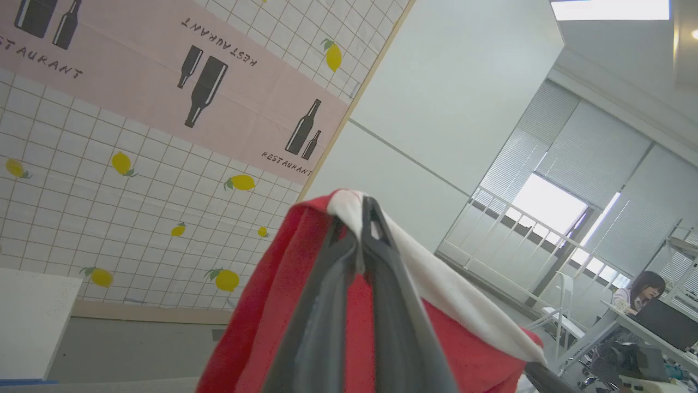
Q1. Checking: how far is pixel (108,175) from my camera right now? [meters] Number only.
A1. 0.631

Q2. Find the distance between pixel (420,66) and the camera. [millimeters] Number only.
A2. 1201

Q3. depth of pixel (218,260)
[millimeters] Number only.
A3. 861

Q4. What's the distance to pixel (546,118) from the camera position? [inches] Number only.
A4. 114.8

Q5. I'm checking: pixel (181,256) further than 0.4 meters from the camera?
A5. yes

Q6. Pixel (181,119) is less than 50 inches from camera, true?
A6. yes

